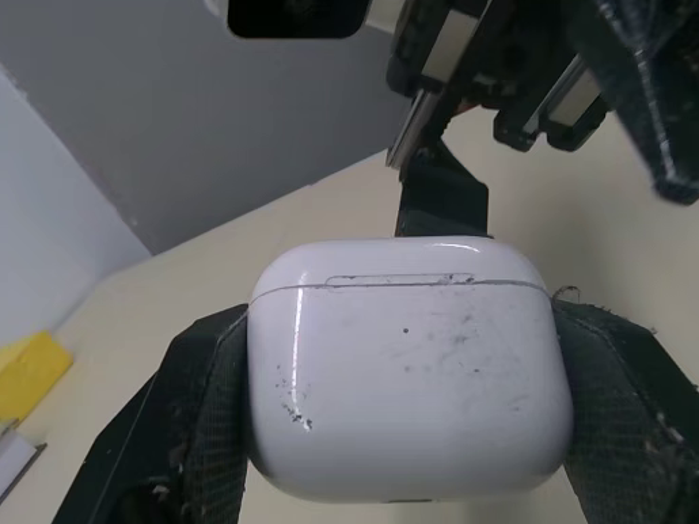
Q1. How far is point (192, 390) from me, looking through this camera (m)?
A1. roughly 0.069 m

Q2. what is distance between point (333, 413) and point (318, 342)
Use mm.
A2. roughly 11 mm

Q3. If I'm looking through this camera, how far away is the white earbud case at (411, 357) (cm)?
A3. roughly 7.8 cm

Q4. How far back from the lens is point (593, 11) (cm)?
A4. roughly 7.4 cm

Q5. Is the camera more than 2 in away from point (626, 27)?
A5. yes

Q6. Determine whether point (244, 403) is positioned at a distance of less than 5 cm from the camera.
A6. no

